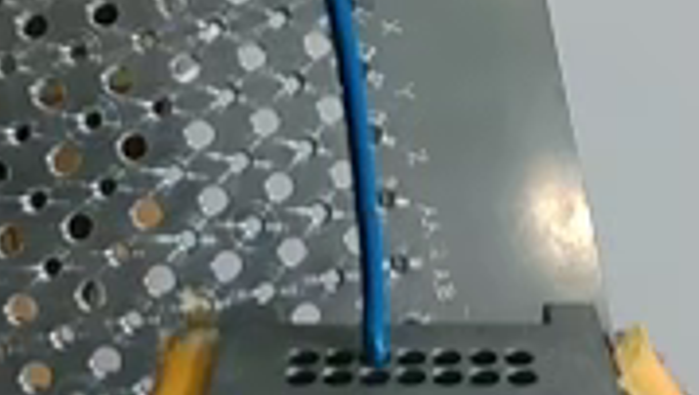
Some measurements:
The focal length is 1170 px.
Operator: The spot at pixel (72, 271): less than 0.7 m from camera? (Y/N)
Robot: Y
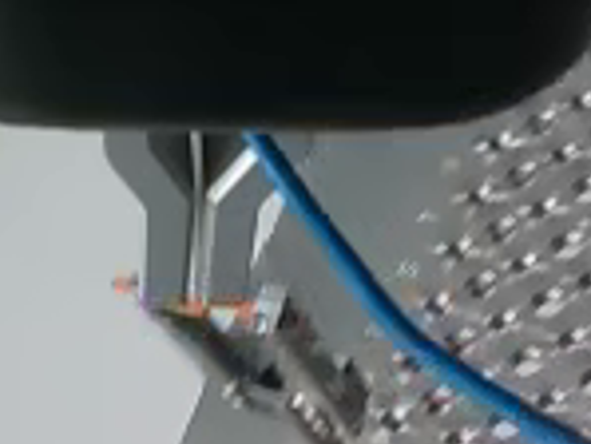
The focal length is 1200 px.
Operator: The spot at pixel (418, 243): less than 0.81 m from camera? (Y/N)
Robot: Y
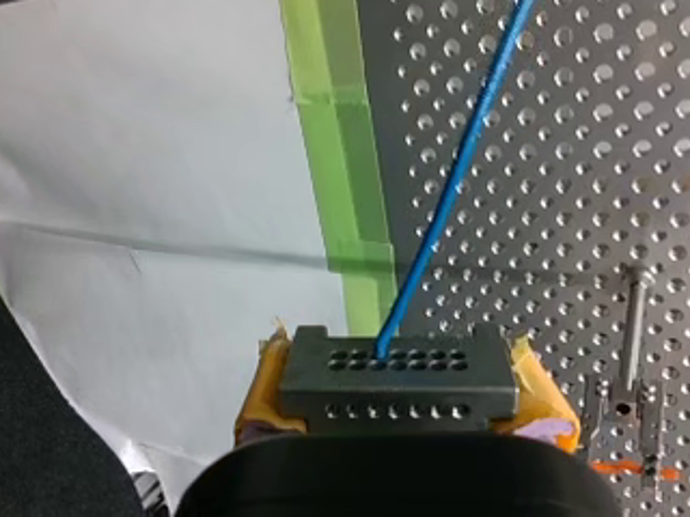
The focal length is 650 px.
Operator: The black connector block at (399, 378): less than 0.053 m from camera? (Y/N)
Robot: N
